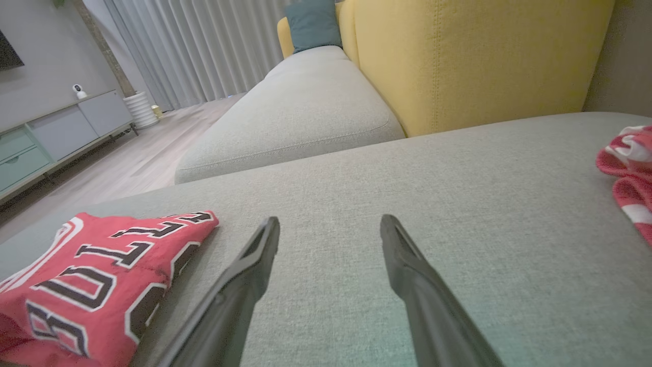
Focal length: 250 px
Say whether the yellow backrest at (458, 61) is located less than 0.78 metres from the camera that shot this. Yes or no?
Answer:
yes
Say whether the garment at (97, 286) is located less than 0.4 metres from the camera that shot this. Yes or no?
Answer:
yes
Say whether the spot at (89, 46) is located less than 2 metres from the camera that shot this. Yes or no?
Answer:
no
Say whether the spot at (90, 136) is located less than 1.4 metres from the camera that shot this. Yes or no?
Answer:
no
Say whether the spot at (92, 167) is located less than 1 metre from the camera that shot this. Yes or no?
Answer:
no
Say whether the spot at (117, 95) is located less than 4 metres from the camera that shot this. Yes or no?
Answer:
yes
